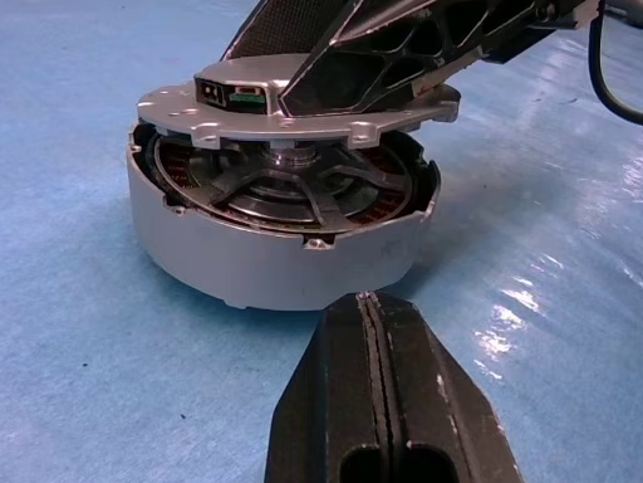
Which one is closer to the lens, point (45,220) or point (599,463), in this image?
Point (599,463)
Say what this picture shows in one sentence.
A round grey mechanical device with exposed spoked metal parts rests on a blue surface, with a black gripper pointing toward it from the bottom of the view.
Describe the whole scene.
A grey, drum-shaped device with an open gap showing metal spokes and rings sits on a shiny blue surface. A black arm-like structure with cut-out openings is attached to its top plate, and a black cable hangs at the upper right. A dark gripper with closed fingers reaches in from the bottom edge.
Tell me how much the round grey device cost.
I can't tell its price from the photo.
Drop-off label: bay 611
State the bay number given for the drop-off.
Bay 611
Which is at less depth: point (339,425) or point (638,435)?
Point (339,425)
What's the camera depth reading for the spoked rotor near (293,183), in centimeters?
~12.5 centimetres
